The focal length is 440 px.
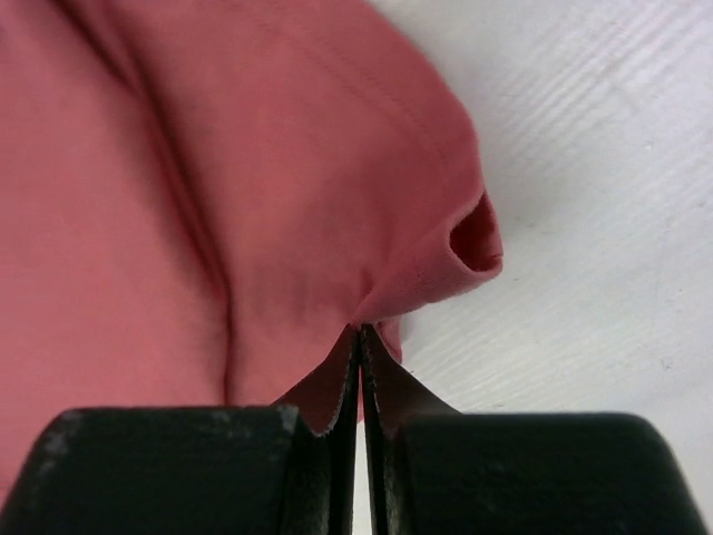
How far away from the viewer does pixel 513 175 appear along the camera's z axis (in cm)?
13.3

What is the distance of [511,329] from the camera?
165 mm

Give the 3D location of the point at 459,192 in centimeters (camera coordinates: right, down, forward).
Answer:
(2.8, -2.5, 13.2)

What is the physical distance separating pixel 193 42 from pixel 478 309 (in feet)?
0.41

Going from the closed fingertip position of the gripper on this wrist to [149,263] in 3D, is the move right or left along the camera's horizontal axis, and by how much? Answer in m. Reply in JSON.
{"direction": "left", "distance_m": 0.070}

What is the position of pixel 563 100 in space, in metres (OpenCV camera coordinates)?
(0.055, -0.048, 0.120)

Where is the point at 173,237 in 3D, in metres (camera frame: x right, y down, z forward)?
(-0.062, -0.012, 0.141)

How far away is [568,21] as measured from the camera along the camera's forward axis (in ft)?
0.36

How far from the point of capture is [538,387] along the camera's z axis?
0.18 meters

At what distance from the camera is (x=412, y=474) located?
0.03 meters

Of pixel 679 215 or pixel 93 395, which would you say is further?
pixel 93 395

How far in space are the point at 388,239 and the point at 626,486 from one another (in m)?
0.12

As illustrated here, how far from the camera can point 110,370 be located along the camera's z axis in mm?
205

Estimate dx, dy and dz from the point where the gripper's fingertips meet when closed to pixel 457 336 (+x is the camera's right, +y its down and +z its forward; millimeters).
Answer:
(37, 6, 21)

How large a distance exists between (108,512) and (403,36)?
0.399 ft

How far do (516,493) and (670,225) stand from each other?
5.41 inches

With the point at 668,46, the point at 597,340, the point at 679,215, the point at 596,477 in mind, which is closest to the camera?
the point at 596,477

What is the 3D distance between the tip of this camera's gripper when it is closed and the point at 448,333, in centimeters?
4.0

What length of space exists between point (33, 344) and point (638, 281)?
258 mm

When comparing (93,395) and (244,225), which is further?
(93,395)

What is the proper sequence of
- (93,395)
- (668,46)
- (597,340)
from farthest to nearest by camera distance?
(93,395)
(597,340)
(668,46)

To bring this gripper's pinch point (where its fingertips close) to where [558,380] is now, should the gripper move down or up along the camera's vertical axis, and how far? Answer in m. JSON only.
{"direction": "down", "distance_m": 0.025}

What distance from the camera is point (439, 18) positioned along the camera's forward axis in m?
0.11

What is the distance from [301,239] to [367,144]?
0.04 metres

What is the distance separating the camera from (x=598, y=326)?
159 mm

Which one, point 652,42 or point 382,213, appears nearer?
point 652,42

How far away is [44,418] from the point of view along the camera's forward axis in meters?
0.24
